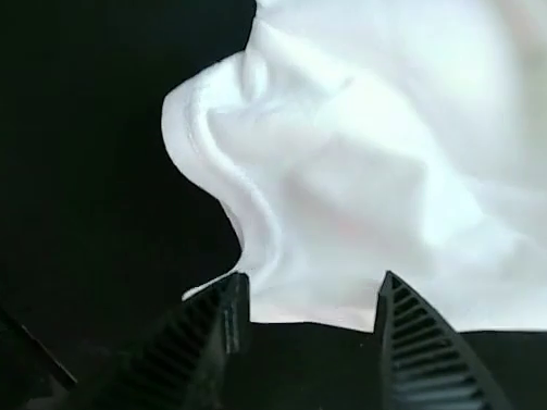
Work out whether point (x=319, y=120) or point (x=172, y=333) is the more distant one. Point (x=319, y=120)
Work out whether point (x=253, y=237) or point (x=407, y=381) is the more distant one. Point (x=253, y=237)
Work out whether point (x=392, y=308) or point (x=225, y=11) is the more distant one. Point (x=225, y=11)
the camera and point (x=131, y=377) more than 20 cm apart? No
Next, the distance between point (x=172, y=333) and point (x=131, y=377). 1.6 cm
